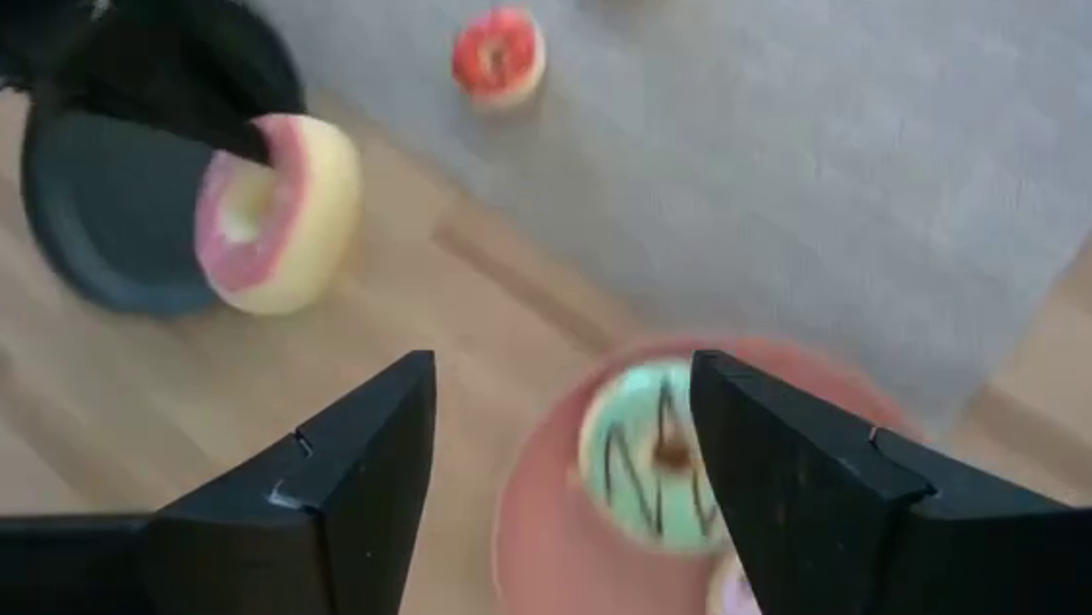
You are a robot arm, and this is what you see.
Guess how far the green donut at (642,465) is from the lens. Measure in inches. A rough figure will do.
10
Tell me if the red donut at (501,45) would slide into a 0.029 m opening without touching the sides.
No.
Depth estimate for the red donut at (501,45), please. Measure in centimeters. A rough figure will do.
32
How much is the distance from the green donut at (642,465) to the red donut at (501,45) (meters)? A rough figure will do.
0.21
